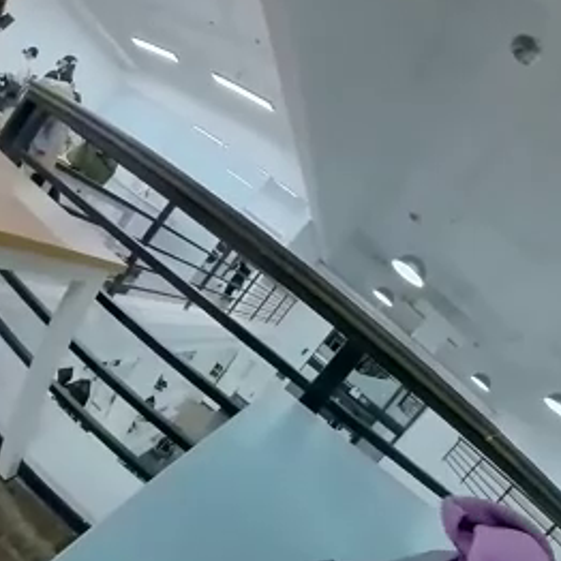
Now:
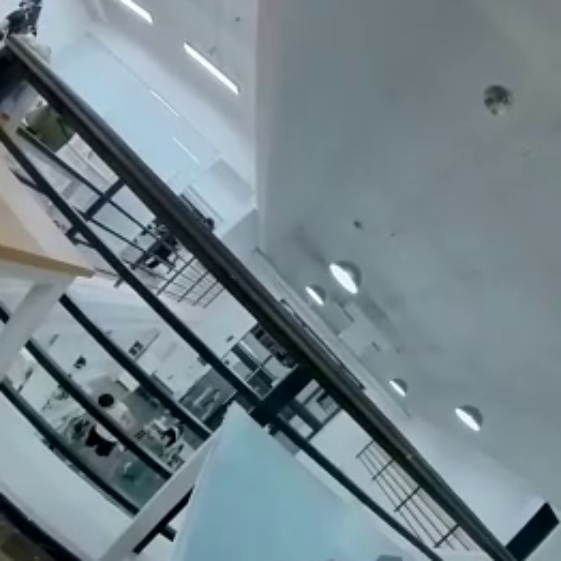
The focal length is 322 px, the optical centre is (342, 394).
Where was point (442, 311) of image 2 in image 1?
[516, 293]
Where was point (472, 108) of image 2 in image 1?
[500, 64]
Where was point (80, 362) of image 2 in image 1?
[160, 385]
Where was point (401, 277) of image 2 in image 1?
[467, 264]
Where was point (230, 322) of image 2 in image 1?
[304, 335]
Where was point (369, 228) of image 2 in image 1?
[426, 219]
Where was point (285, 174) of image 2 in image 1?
[332, 178]
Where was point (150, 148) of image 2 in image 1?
[201, 179]
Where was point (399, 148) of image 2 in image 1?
[440, 129]
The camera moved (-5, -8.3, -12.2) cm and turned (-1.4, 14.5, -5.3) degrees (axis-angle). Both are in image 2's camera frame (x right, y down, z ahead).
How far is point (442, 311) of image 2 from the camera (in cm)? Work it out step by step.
In image 1: (516, 293)
Lens distortion: too large to triangulate
Estimated depth ~ 474.6 cm
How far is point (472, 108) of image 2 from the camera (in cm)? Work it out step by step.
In image 1: (500, 64)
Lens distortion: too large to triangulate
Estimated depth ~ 211.3 cm
